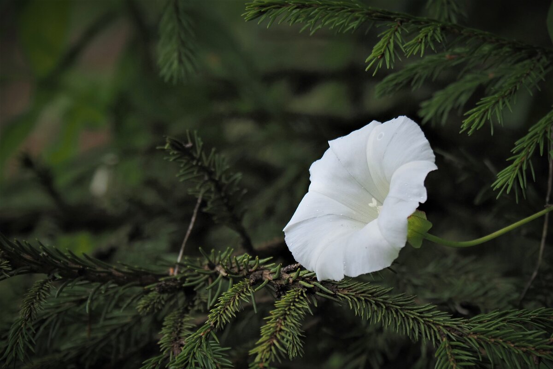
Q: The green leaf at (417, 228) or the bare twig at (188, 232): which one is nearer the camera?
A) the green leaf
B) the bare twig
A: A) the green leaf
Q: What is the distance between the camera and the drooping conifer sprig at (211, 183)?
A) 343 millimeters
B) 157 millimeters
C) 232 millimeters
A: C) 232 millimeters
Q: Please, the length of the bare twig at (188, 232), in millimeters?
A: 32 millimeters
